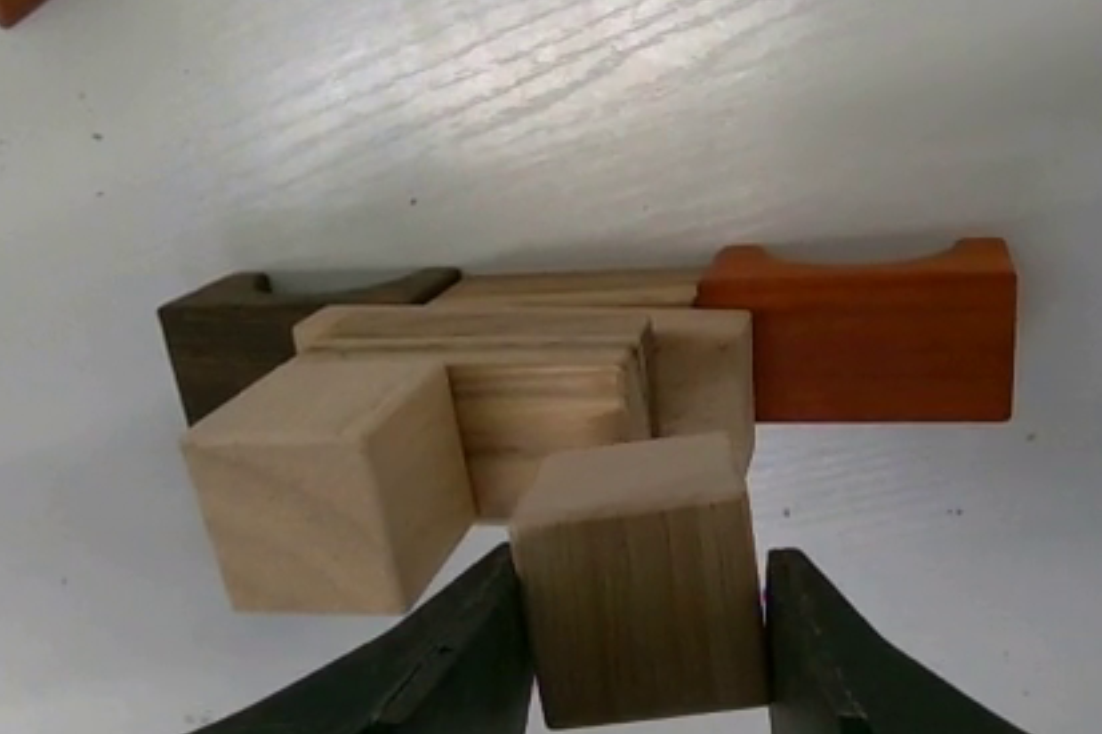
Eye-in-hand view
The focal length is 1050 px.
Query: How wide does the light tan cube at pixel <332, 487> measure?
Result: 1.5 inches
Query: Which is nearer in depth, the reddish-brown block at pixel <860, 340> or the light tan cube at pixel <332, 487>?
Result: The light tan cube
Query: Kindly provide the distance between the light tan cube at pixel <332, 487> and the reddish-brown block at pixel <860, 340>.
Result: 4.0 inches
